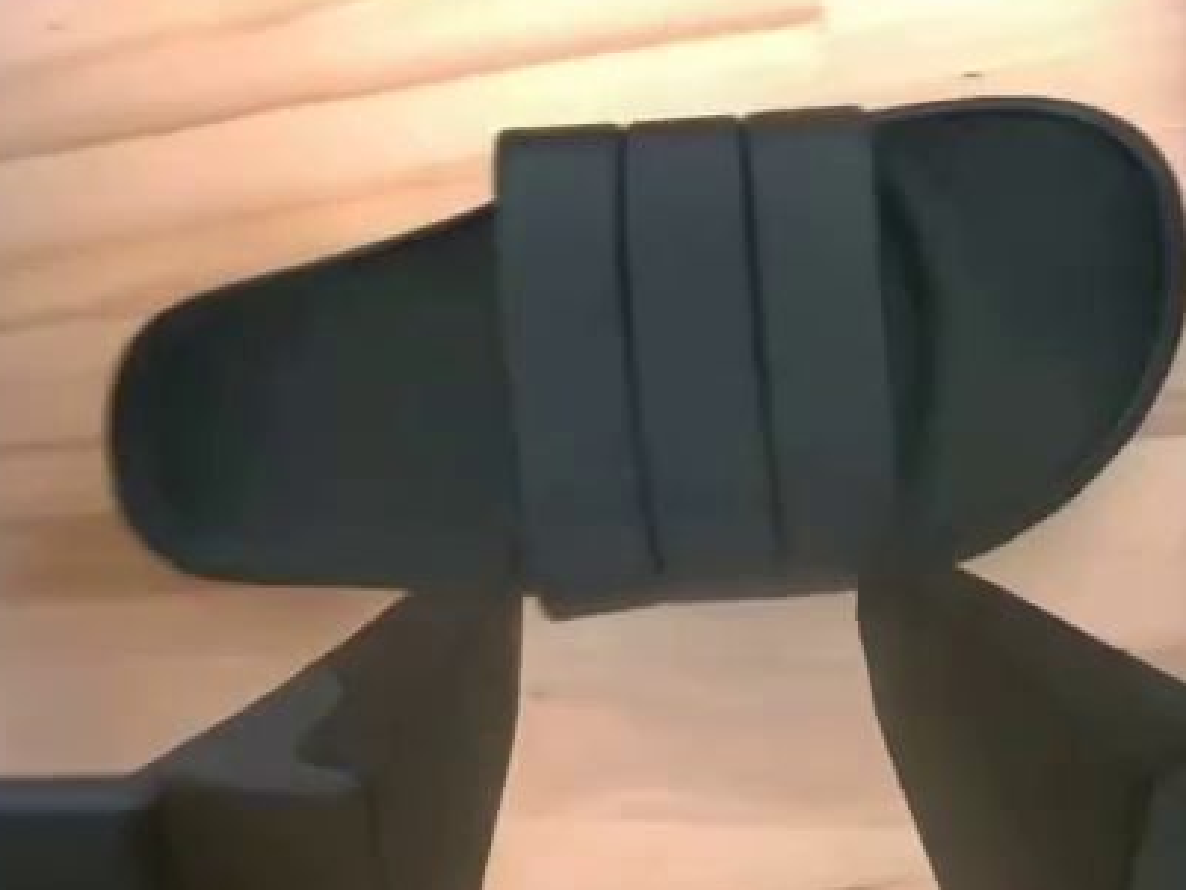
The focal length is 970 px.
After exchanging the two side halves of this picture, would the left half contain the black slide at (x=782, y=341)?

yes

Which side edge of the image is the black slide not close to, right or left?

left

